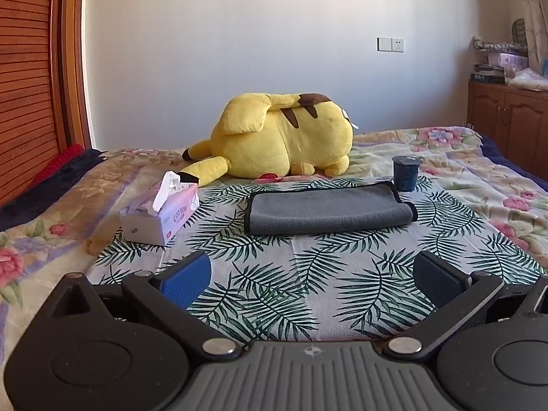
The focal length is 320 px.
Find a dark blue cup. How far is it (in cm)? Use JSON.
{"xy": [406, 165], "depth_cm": 64.8}
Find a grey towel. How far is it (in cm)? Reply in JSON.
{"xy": [375, 205], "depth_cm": 57.1}
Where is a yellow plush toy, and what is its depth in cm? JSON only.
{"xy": [279, 135], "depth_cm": 79.9}
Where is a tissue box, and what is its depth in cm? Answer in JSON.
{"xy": [141, 226], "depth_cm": 44.4}
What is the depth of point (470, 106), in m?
1.881
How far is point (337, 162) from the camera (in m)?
0.846
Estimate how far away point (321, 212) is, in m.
0.547
